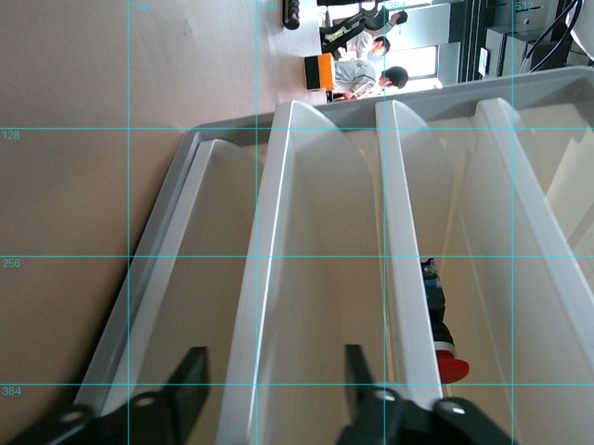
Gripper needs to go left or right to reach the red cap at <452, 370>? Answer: Right
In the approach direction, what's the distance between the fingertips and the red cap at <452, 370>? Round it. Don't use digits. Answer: Four centimetres
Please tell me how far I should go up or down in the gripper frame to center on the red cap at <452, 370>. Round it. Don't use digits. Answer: Down three centimetres
